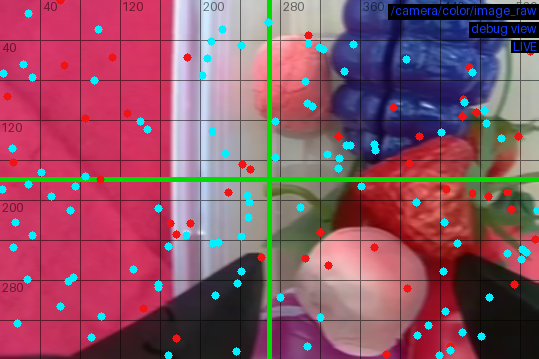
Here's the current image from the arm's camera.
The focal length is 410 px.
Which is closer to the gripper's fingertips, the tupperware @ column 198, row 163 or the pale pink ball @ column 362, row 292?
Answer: The pale pink ball, it's closer.
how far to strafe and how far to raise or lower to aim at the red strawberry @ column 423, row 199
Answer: Approximately 0.5 in right and 0.9 in up.
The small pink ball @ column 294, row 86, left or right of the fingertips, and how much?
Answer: 0.8 in left, approximately.
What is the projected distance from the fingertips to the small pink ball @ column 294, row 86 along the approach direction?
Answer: 1.1 in ahead.
